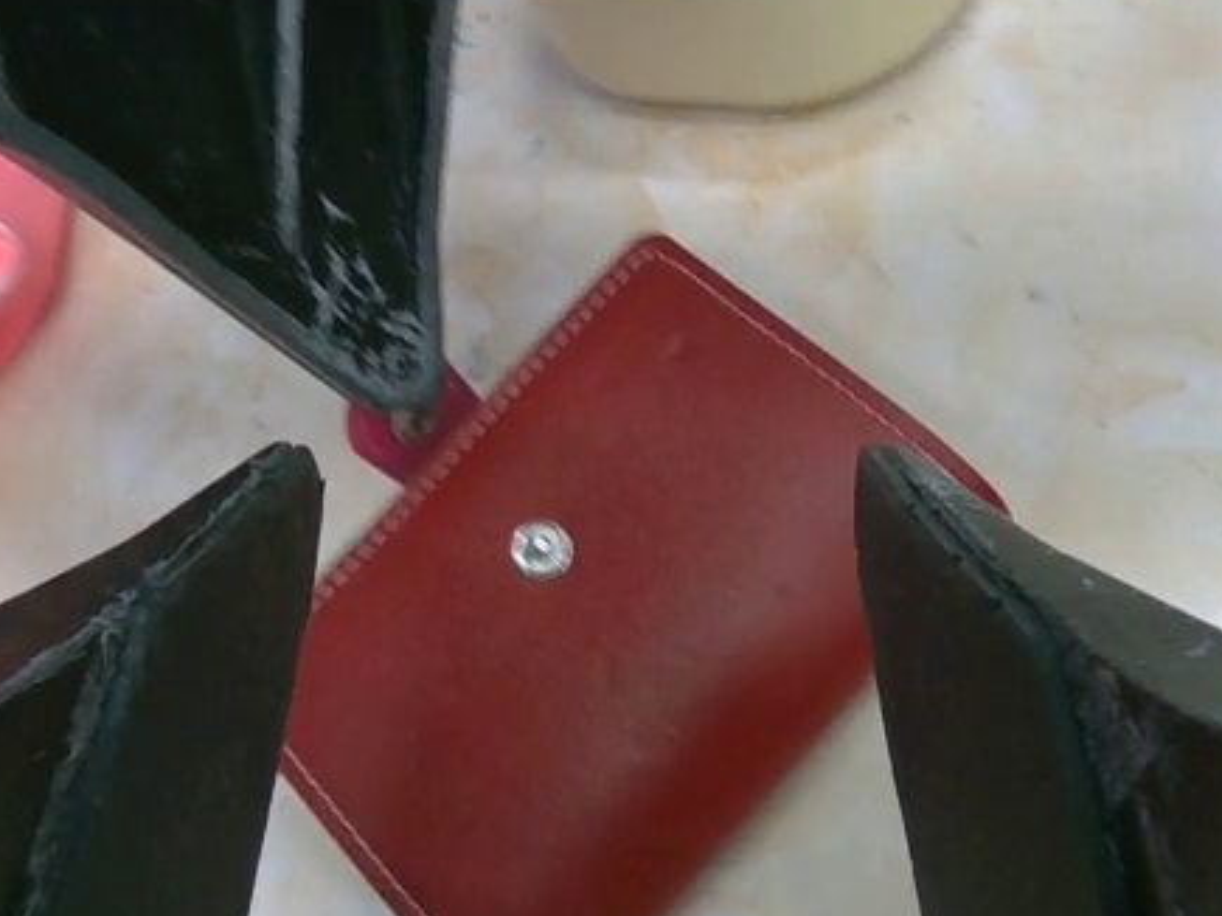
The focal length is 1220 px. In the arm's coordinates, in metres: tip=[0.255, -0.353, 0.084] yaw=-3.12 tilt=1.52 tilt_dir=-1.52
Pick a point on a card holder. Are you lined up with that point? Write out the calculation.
Card holder: at (582, 670)
Spot straight below the gripper: (710, 610)
Gap right in the picture ≈ -0.019 m
Gap up in the picture ≈ -0.008 m
Picture right, in the arm's axes = (cos(yaw), sin(yaw)) = (cos(-3.12), sin(-3.12)) = (-1.000, -0.022)
Picture up, in the arm's axes = (-sin(yaw), cos(yaw)) = (0.022, -1.000)
Move = gap right × picture right + gap up × picture up = -0.019 × (-1.000, -0.022) + (-0.008) × (0.022, -1.000) = (0.019, 0.008) m
New position = tip + move = (0.255, -0.353) + (0.019, 0.008) = (0.274, -0.345) m
Distance to move = √(0.019² + 0.008²) = 0.021 m
Lined up (within 0.02 m)? 0.021 ≥ 0.02, so no
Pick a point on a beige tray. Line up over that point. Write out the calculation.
Beige tray: at (773, 37)
Spot straight below the gripper: (710, 610)
Gap right in the picture ≈ 0.023 m
Gap up in the picture ≈ 0.110 m
Picture right, in the arm's axes = (cos(yaw), sin(yaw)) = (cos(-3.12), sin(-3.12)) = (-1.000, -0.022)
Picture up, in the arm's axes = (-sin(yaw), cos(yaw)) = (0.022, -1.000)
Move = gap right × picture right + gap up × picture up = 0.023 × (-1.000, -0.022) + 0.110 × (0.022, -1.000) = (-0.021, -0.111) m
New position = tip + move = (0.255, -0.353) + (-0.021, -0.111) = (0.234, -0.464) m
Distance to move = √((-0.021)² + (-0.111)²) = 0.113 m
Lined up before moving (within 0.02 m)? 0.113 ≥ 0.02, so no
